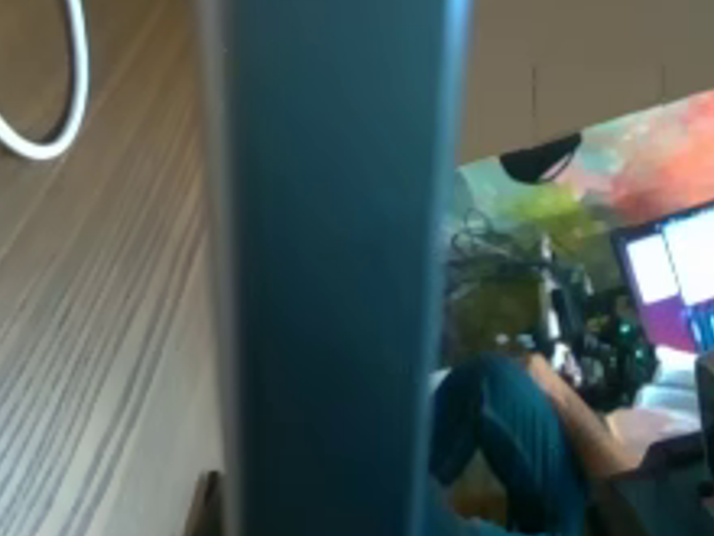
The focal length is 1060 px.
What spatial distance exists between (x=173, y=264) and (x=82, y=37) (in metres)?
0.158

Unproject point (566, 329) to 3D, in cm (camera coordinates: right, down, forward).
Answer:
(44.3, 12.6, 227.6)

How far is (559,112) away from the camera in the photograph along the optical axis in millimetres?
930

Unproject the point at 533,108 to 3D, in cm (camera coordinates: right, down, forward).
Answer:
(15.6, -14.2, 92.9)

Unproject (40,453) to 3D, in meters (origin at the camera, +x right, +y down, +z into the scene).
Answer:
(-0.153, 0.089, 0.516)

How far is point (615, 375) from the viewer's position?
2311 millimetres

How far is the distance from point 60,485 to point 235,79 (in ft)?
1.683

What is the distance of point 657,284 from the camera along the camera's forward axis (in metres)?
2.484

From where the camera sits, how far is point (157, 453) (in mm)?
618

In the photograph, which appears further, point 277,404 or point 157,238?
point 157,238

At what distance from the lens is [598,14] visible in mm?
864

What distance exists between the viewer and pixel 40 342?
0.535 metres

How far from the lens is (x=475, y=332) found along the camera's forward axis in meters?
2.373

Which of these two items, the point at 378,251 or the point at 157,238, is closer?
the point at 378,251

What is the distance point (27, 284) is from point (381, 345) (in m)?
0.511

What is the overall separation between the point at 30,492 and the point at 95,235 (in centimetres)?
16.1

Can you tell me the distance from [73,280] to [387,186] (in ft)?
1.804

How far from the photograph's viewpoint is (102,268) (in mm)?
608

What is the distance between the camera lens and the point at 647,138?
2425 mm
